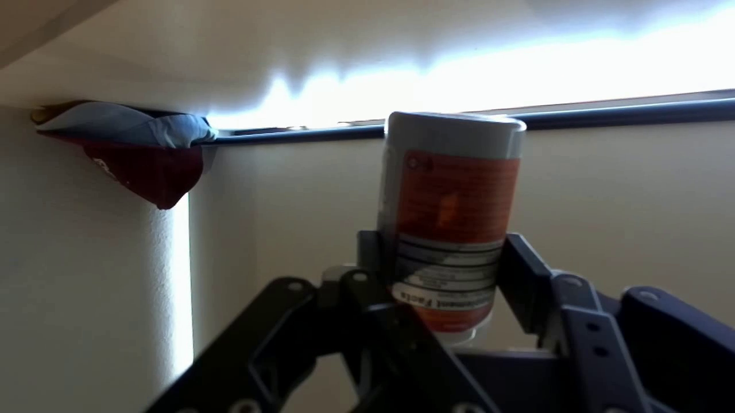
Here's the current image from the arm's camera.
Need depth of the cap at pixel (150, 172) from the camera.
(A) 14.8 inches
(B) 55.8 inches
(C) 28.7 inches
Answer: C
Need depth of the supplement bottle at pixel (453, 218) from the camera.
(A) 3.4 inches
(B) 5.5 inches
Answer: B
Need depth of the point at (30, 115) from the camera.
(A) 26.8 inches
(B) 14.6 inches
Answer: A
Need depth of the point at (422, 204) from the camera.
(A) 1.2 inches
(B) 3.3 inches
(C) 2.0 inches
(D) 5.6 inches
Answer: D
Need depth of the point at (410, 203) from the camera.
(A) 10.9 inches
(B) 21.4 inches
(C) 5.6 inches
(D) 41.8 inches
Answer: C
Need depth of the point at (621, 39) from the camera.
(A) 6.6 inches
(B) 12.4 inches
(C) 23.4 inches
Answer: B
